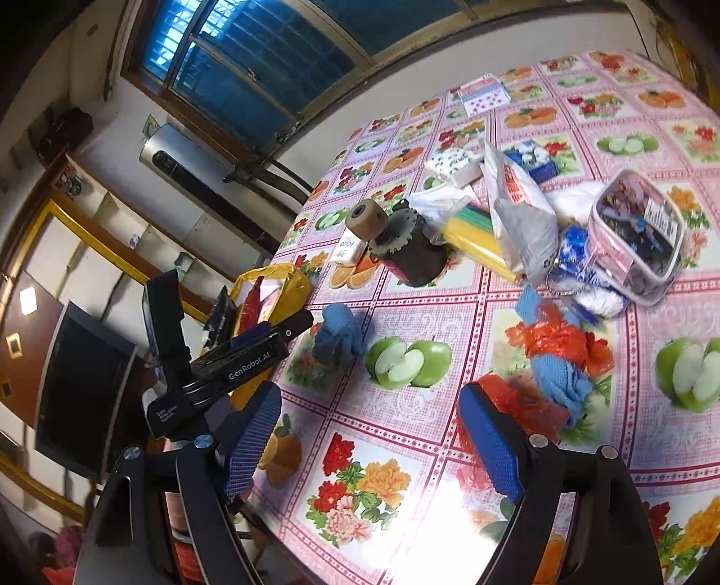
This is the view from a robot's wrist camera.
Distance of the spot at pixel (295, 510) from the lens? Tell me briefly.
Answer:
The camera is 20.6 cm from the spot at pixel (295, 510).
Say how far the spot at pixel (484, 90) is from the spot at pixel (435, 244). Tell me briefly.
Answer:
About 43.4 cm, straight-line.
The spot at pixel (432, 240) vs the spot at pixel (159, 236): is the first one nearer the camera?
Answer:
Yes.
Estimate depth: the spot at pixel (405, 376). Tell me briefly.
Answer:
Its depth is about 22.5 cm.
Guess how far the spot at pixel (435, 244) is from the lens. Tell me briefly.
Answer:
Approximately 23.7 cm.
What's the depth of the spot at pixel (484, 90) in this frame? Tell me briefly.
Answer:
Close to 37.9 cm.
